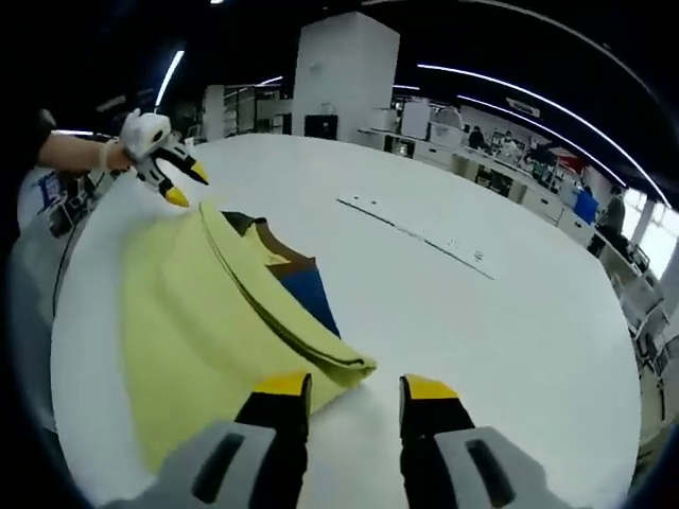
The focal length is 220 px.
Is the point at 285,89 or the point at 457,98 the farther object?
the point at 457,98

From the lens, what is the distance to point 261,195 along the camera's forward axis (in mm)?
378

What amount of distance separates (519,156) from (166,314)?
6.08 m

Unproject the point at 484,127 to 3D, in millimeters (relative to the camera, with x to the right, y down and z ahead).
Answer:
(3337, -3624, 4061)

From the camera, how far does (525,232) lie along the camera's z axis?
1.412ft

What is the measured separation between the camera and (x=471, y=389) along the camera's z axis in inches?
5.61

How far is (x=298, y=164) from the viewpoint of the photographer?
1.878ft

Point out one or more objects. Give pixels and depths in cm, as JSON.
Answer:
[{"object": "pale strip", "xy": [420, 235], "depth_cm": 31.8}, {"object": "garment", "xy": [203, 309], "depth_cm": 16.9}, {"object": "tabletop", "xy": [508, 318], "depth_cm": 20.5}]

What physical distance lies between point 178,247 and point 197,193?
0.761 ft

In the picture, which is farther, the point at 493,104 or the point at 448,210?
the point at 493,104

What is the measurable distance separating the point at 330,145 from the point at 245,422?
1045mm

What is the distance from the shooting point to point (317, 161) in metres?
0.62

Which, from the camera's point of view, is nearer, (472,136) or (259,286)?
(259,286)

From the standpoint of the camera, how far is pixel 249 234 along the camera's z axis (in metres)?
0.26

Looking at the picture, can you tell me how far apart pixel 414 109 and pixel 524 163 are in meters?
4.05

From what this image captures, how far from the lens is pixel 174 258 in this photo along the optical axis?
217 millimetres

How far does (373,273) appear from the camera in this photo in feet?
0.79

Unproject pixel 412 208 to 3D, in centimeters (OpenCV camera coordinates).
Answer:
(11.3, -11.8, 39.9)
